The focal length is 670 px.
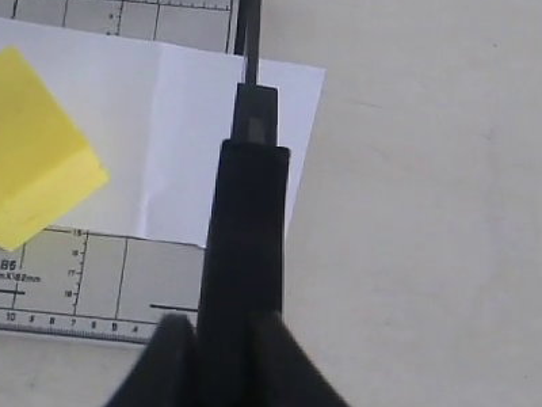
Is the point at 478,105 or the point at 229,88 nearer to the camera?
the point at 229,88

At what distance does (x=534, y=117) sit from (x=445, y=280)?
108 millimetres

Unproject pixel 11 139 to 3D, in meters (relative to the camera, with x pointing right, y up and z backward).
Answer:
(-0.108, 0.027, -0.271)

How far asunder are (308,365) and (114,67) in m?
0.28

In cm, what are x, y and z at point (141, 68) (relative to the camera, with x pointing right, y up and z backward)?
(-6.8, 7.1, -34.5)

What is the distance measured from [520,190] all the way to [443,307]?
7.9cm

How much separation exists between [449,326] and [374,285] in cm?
4.3

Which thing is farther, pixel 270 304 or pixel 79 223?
pixel 79 223

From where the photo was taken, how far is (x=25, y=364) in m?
0.34

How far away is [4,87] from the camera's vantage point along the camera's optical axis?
0.28 meters

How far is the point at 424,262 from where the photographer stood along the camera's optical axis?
0.37 meters

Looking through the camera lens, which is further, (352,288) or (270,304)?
(352,288)

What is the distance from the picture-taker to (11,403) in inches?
13.39

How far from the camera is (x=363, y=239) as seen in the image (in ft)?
1.22

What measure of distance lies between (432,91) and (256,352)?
318mm

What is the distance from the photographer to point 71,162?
10.74 inches

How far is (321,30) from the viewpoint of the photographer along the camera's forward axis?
0.40 metres

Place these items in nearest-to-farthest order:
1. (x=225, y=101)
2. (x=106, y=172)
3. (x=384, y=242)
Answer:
(x=106, y=172), (x=225, y=101), (x=384, y=242)

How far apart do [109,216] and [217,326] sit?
0.741ft

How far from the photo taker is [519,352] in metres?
0.36

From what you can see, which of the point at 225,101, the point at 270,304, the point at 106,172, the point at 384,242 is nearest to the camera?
the point at 270,304

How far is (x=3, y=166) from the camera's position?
269mm

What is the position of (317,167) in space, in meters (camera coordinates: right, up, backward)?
(0.026, 0.020, -0.379)
